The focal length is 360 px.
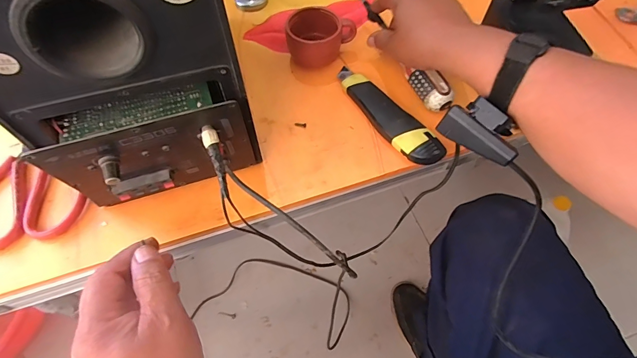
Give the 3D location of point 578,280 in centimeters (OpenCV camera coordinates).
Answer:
(28.2, 11.1, 39.0)

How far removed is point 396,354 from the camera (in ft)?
2.412

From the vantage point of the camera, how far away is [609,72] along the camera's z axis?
0.819 ft

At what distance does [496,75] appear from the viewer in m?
0.299

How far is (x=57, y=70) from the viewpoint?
22.1cm

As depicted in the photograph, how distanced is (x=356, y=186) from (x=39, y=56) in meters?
0.269

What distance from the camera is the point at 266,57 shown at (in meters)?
0.453

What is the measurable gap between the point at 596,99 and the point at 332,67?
0.277 metres

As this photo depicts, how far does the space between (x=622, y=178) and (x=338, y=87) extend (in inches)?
11.13

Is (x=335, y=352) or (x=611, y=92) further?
(x=335, y=352)

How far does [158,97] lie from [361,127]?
0.691 feet

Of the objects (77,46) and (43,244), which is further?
(43,244)

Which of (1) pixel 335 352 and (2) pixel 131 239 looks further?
(1) pixel 335 352

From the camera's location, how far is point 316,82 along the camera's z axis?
1.429 ft

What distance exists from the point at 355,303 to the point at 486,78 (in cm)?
62.8

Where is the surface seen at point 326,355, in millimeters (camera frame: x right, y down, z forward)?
(18, 375, 762)

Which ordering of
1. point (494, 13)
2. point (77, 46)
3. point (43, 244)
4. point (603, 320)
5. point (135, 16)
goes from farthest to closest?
1. point (494, 13)
2. point (603, 320)
3. point (43, 244)
4. point (77, 46)
5. point (135, 16)

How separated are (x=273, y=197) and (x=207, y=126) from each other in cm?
10.6

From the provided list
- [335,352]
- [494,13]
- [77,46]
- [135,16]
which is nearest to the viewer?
[135,16]

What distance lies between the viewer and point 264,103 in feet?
1.367

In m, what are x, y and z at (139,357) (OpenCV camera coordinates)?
(-0.110, 0.111, 0.222)

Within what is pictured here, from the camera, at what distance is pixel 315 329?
788 mm

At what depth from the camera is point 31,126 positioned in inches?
9.75
